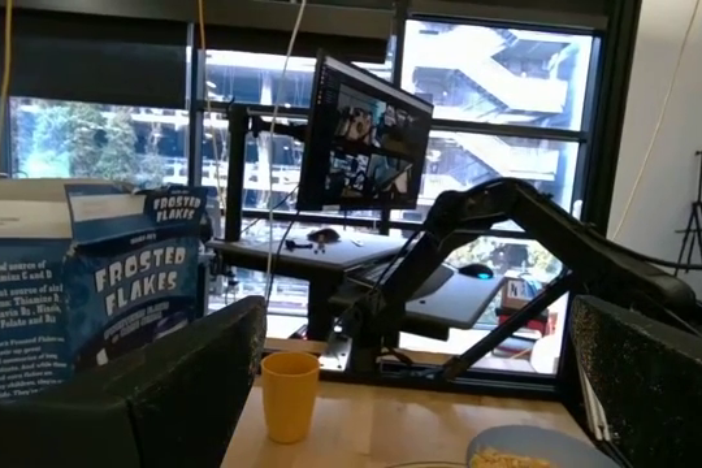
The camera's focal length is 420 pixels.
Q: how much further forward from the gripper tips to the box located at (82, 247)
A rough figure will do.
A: About 20 centimeters.
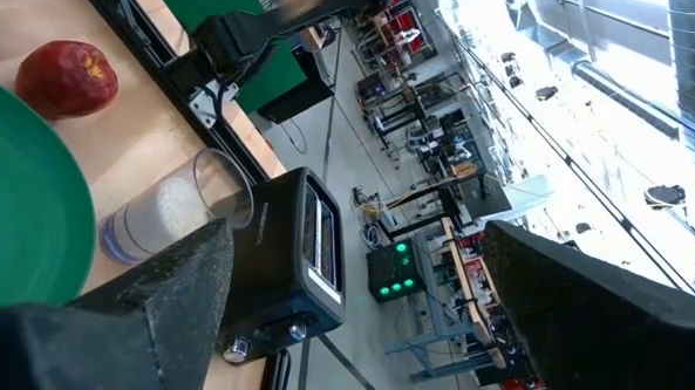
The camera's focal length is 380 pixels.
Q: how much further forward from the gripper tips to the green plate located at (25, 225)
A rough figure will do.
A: About 19 centimeters.
